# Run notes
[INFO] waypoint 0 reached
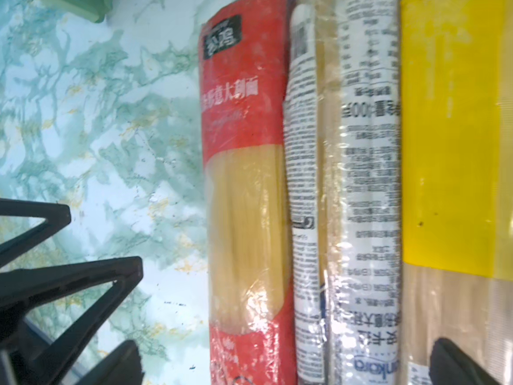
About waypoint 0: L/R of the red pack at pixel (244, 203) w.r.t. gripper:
left
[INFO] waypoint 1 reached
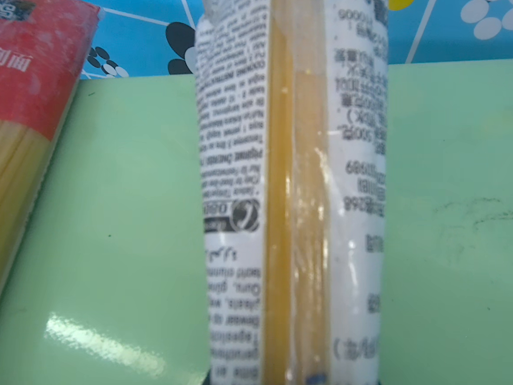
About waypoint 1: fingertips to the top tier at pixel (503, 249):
10.9 centimetres
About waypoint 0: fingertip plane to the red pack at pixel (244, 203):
10.0 centimetres
